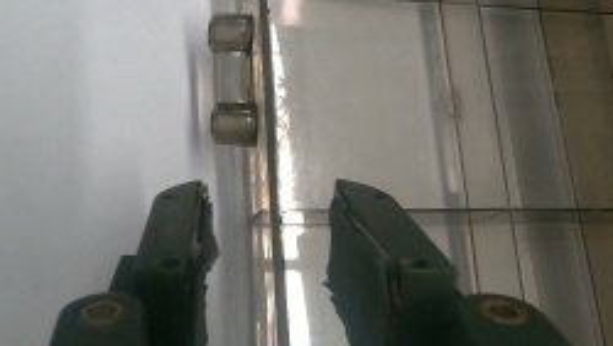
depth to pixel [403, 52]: 17.4 cm
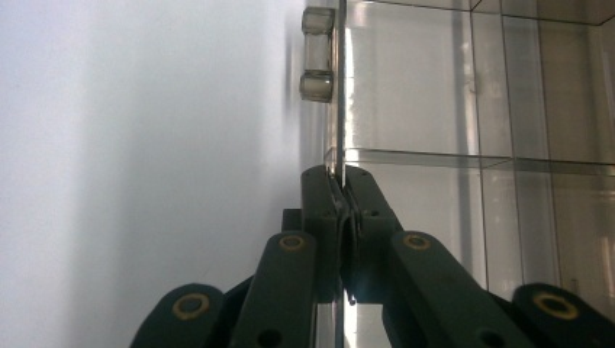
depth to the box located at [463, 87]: 13.1 cm
